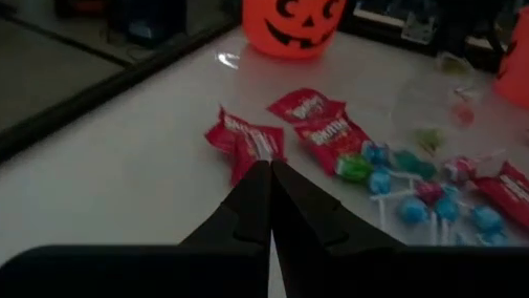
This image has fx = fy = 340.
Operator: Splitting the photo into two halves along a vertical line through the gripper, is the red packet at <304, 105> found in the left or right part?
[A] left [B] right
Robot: B
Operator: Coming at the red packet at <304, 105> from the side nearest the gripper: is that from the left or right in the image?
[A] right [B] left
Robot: B
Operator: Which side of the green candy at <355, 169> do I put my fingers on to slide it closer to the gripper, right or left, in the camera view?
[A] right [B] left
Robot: A
